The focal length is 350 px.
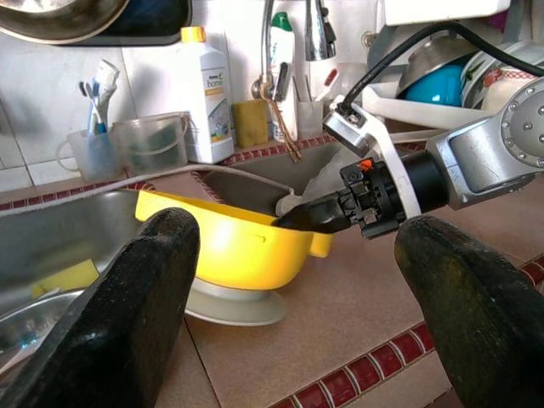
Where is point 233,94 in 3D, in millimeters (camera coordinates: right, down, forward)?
(-84, -220, 711)

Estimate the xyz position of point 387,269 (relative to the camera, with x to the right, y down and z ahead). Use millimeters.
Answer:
(104, 63, 314)

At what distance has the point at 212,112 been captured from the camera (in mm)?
603

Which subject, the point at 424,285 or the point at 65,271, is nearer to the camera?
the point at 424,285

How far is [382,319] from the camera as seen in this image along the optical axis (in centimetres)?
26.1

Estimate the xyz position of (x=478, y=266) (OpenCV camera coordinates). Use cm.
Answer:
(4.2, 1.4, 7.0)

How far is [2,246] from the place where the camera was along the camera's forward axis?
0.52 m

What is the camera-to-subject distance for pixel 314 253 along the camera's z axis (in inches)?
9.99

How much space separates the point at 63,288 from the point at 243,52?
535 mm

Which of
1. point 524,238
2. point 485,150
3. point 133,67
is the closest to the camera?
point 485,150

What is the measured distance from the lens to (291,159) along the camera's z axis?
28.57 inches

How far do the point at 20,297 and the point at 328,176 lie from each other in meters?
0.57

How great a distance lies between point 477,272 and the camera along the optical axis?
6.9cm

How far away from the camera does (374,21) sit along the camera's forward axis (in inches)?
31.94

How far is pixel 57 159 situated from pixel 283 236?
0.55 m

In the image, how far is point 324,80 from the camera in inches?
31.26

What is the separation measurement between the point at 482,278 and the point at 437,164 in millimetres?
210

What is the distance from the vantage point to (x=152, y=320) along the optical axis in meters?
0.07

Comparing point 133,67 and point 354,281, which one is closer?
point 354,281

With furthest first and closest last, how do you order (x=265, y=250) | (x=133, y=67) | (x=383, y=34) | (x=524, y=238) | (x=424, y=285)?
1. (x=383, y=34)
2. (x=133, y=67)
3. (x=524, y=238)
4. (x=265, y=250)
5. (x=424, y=285)

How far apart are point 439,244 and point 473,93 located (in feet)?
2.25

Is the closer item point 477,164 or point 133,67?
point 477,164

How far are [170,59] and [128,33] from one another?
0.09m
